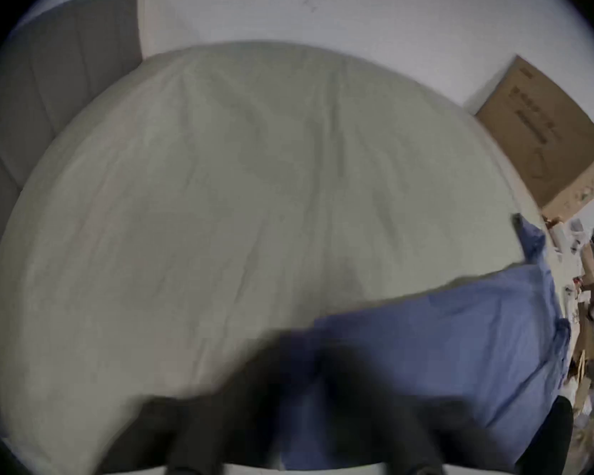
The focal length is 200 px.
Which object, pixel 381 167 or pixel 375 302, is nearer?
pixel 375 302

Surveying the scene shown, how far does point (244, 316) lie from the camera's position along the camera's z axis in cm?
11.6

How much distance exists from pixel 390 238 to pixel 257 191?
0.386ft

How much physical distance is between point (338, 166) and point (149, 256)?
0.594ft

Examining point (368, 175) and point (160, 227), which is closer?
point (160, 227)

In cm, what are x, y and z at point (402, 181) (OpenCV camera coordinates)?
(11.5, -6.2, 19.8)

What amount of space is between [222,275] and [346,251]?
8.9 centimetres

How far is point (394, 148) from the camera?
0.742 feet

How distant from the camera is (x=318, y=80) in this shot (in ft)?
0.985

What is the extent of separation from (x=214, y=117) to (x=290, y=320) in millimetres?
230

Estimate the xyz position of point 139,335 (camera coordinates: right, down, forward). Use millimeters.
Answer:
(-104, 63, 97)

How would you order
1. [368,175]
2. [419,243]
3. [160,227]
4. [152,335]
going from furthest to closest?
[368,175] → [419,243] → [160,227] → [152,335]

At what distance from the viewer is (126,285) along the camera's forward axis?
0.109 m

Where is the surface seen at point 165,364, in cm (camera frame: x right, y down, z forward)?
(-8.3, 7.8, 9.3)

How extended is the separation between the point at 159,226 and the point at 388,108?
380 mm

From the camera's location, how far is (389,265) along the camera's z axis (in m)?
0.148

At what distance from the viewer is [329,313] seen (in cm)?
12.5

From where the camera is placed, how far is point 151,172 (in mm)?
155

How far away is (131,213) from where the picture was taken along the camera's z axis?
0.133m

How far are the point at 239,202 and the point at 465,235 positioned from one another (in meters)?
0.243

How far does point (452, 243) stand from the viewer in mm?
173

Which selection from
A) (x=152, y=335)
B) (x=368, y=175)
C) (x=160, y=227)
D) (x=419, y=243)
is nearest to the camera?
(x=152, y=335)

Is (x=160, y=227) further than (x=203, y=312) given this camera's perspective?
Yes
